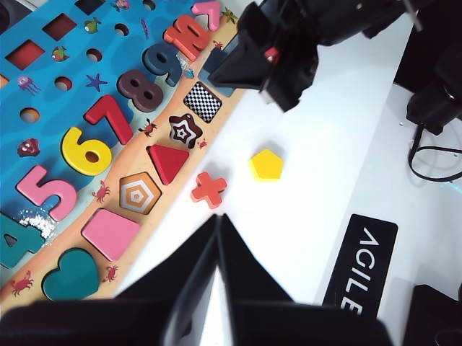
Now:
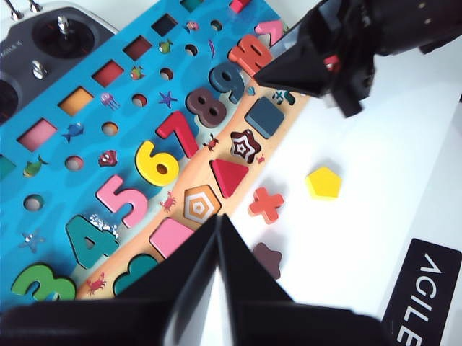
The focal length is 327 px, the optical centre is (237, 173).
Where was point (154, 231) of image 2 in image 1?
[86, 223]
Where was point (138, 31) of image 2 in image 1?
[60, 8]
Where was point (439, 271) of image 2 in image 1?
[377, 243]
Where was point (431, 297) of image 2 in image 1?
[370, 268]
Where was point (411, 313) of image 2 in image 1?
[352, 284]
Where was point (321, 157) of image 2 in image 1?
[264, 140]
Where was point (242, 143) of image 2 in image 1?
[182, 127]
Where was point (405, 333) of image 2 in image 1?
[347, 303]
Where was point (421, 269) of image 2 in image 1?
[360, 242]
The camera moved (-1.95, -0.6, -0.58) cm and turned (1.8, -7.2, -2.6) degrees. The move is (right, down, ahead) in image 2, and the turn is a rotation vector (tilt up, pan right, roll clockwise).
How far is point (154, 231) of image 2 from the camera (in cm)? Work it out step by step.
Same point in image 1: (86, 223)
Lens distortion: small
Without the rotation = (86, 223) rotated by (-1.8, 7.2, 2.6) degrees = (131, 225)
Parallax in x = 131 - 154 = -23 px
Pixels from centre = 131 - 237 = -106 px
Depth = (focal length * move right - pixels from centre * move ahead) / parallax = (327 * (-1.95) - (-106) * (-0.58)) / (-23) = (-637.65 - 61.48) / (-23) = -699.13 / (-23) = 30.4 cm
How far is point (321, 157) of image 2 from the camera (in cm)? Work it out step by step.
Same point in image 1: (264, 140)
Lens distortion: small
Without the rotation = (264, 140) rotated by (-1.8, 7.2, 2.6) degrees = (307, 152)
Parallax in x = 307 - 321 = -14 px
Pixels from centre = 307 - 237 = 70 px
Depth = (focal length * move right - pixels from centre * move ahead) / parallax = (327 * (-1.95) - 70 * (-0.58)) / (-14) = (-637.65 - (-40.6)) / (-14) = -597.05 / (-14) = 42.6 cm
